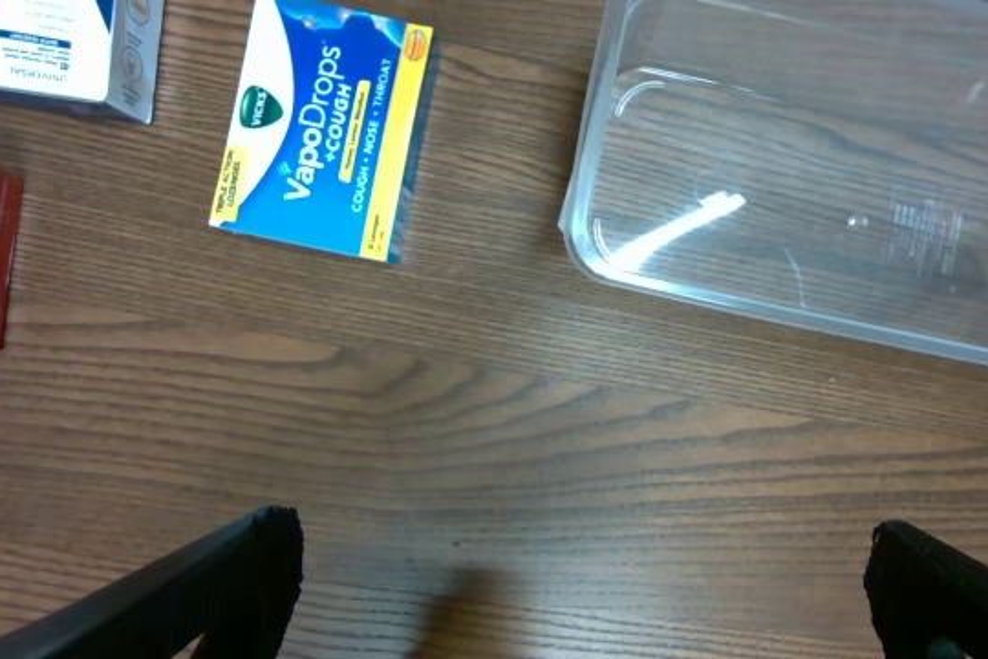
Compute the lateral displacement of the container at [869, 172] from the center of the fingertips. Measure in metres. Digits only. Count right as positive.
Answer: 0.159
To line the hand up with the white box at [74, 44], how far left or right, and how far up or down? Measure in metres. Digits only. Use signs: + is right and up.
Answer: [-0.217, 0.071]
How much more forward travel do the fingers need to be level with the white box? Measure in metres. Digits only.
Answer: 0.209
